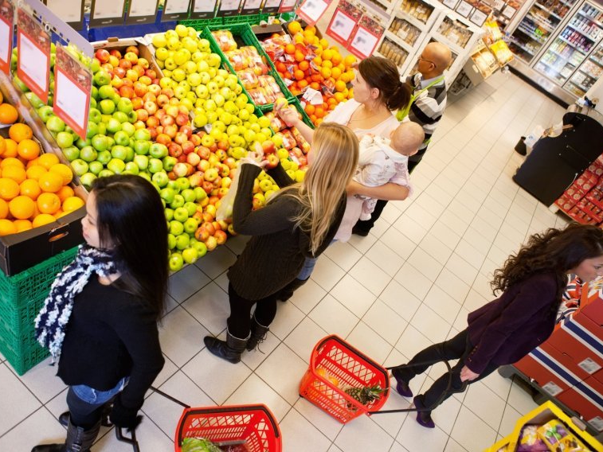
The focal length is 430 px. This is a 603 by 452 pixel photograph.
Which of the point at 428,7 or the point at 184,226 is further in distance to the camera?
the point at 428,7

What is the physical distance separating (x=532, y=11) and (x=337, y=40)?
30.8 ft

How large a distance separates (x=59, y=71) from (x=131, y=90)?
3.10 feet

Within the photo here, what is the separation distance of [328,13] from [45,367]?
5295 mm

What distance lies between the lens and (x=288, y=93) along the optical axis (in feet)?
12.7

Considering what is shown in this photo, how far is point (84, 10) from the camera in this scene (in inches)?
101

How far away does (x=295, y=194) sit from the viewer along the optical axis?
6.84 feet

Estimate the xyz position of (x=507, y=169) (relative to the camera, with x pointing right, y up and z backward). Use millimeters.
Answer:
(3499, 956, -7260)

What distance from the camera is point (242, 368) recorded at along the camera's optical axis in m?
3.11

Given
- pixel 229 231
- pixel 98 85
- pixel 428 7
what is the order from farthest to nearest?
1. pixel 428 7
2. pixel 229 231
3. pixel 98 85

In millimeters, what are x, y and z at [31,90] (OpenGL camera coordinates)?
(-1346, 677, -2160)

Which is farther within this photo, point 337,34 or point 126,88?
point 337,34

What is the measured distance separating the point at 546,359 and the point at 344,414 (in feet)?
6.66

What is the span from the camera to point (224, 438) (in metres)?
2.51

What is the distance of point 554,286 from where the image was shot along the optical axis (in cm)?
234

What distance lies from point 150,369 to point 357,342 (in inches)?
95.6

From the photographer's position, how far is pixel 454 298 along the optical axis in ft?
14.9

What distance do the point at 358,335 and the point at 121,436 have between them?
6.58 feet

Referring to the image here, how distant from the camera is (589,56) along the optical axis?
10.0 m

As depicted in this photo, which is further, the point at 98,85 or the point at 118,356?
the point at 98,85

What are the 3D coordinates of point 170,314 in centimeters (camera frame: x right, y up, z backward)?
(-98, -66, -321)

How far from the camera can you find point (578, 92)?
10.4 metres

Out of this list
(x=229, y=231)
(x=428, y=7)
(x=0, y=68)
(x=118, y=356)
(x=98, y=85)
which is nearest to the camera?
(x=118, y=356)
